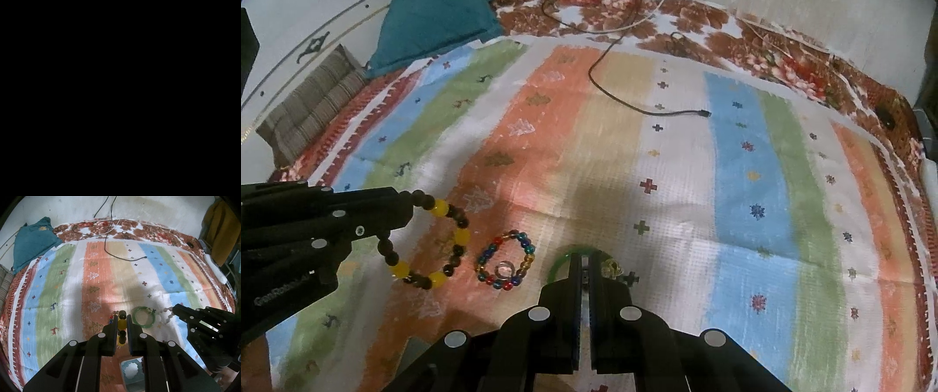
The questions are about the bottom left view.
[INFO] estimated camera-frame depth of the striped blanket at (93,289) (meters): 0.303
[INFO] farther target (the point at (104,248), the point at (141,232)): point at (141,232)
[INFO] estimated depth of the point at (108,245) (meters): 0.462
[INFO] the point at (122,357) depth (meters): 0.207
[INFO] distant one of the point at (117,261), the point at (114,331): point at (117,261)
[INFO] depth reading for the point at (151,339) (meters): 0.072
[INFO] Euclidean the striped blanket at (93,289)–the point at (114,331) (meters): 0.241
